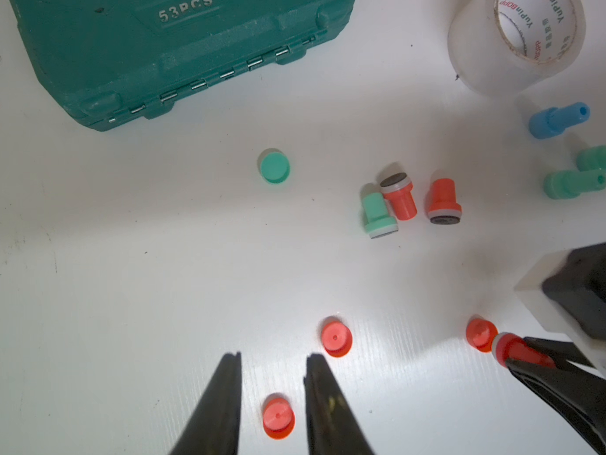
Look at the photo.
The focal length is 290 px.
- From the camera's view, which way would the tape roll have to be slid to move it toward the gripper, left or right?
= left
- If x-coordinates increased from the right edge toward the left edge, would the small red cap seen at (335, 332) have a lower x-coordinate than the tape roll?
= no
